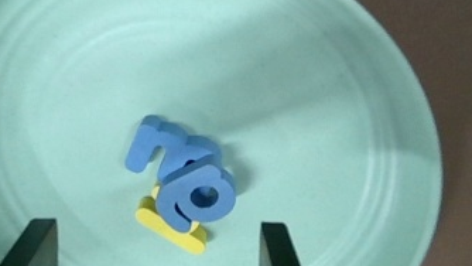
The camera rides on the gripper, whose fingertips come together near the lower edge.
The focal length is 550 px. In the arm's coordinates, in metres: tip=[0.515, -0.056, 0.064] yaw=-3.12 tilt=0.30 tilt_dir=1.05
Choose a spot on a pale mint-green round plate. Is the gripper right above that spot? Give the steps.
Pale mint-green round plate: at (19, 78)
Where the gripper would land: (188, 166)
Gap right in the image ≈ -0.072 m
Gap up in the image ≈ 0.031 m
Image right, in the arm's axes = (cos(yaw), sin(yaw)) = (cos(-3.12), sin(-3.12)) = (-1.000, -0.022)
Image up, in the arm's axes = (-sin(yaw), cos(yaw)) = (0.022, -1.000)
Move = gap right × image right + gap up × image up = -0.072 × (-1.000, -0.022) + 0.031 × (0.022, -1.000) = (0.073, -0.029) m
Goal = tip + move = (0.515, -0.056) + (0.073, -0.029) = (0.588, -0.085) m
Length of the move = √(0.073² + (-0.029)²) = 0.079 m
Lined up (within 0.02 m)? 0.079 ≥ 0.02, so no
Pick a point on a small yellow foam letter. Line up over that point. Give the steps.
Small yellow foam letter: at (166, 231)
Where the gripper would land: (188, 166)
Gap right in the image ≈ -0.012 m
Gap up in the image ≈ -0.035 m
Image right, in the arm's axes = (cos(yaw), sin(yaw)) = (cos(-3.12), sin(-3.12)) = (-1.000, -0.022)
Image up, in the arm's axes = (-sin(yaw), cos(yaw)) = (0.022, -1.000)
Move = gap right × image right + gap up × image up = -0.012 × (-1.000, -0.022) + (-0.035) × (0.022, -1.000) = (0.011, 0.035) m
Goal = tip + move = (0.515, -0.056) + (0.011, 0.035) = (0.526, -0.021) m
Length of the move = √(0.011² + 0.035²) = 0.037 m
Lined up to begin with (within 0.02 m)? 0.037 ≥ 0.02, so no
